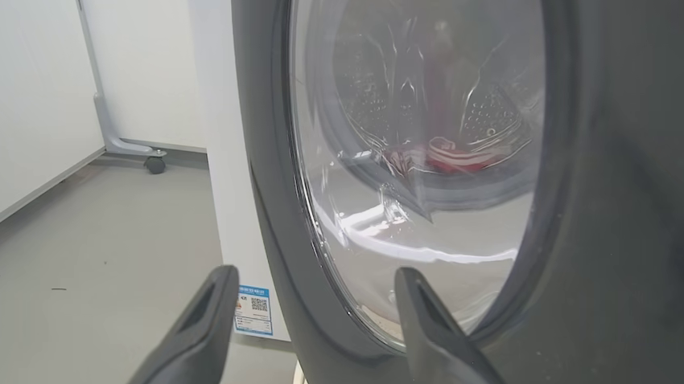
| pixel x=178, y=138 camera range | 122.5 cm |
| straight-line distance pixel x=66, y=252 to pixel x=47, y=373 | 36.0 cm |
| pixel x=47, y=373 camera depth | 55.3 cm |
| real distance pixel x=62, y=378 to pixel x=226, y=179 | 42.2 cm |
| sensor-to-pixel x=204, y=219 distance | 100.3 cm |
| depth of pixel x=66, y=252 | 84.0 cm |
